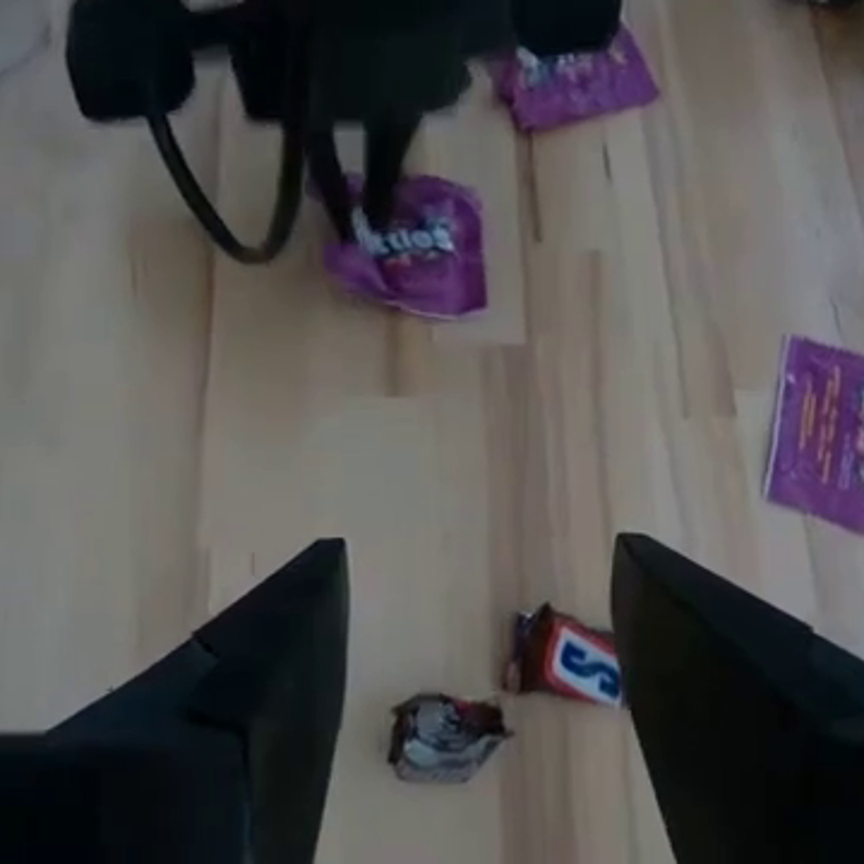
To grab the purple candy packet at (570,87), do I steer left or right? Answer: To center on the purple candy packet at (570,87), the arm must translate right.
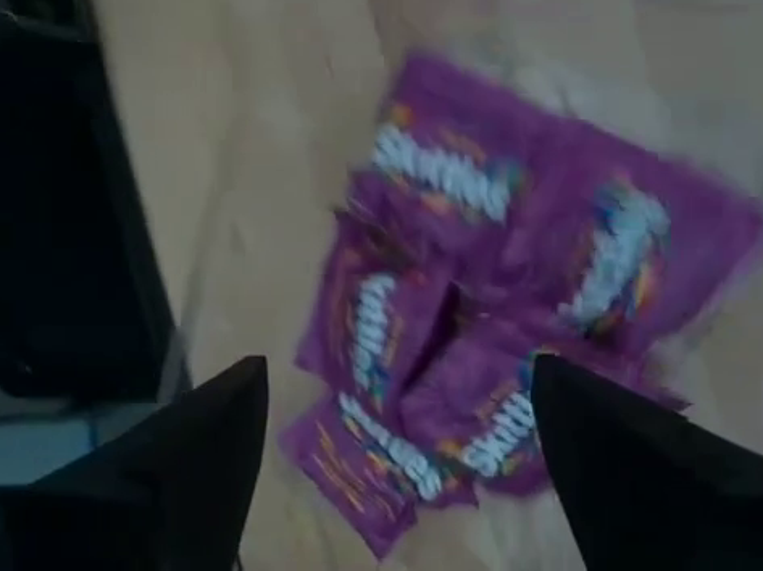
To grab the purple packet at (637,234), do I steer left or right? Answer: To center on the purple packet at (637,234), the arm must translate right.
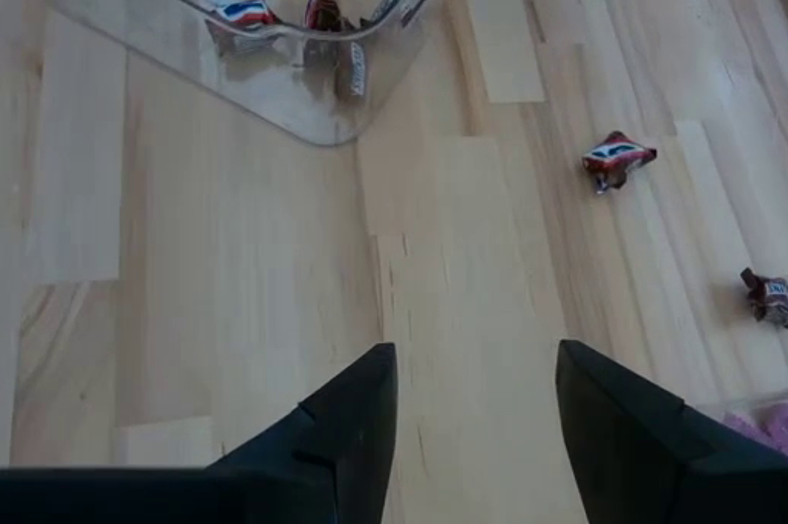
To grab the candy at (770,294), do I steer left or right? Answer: To center on the candy at (770,294), the arm must translate right.
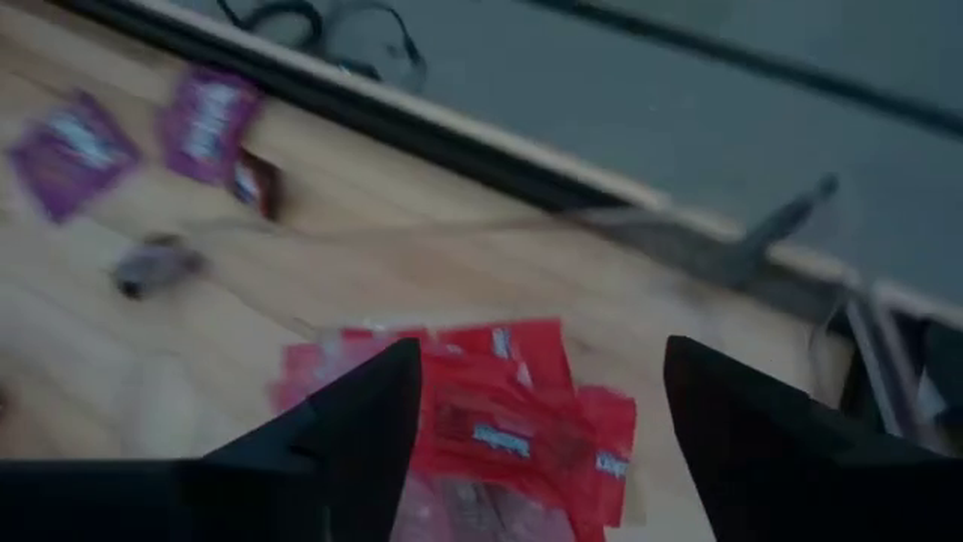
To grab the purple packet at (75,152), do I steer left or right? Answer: To center on the purple packet at (75,152), the arm must translate left.
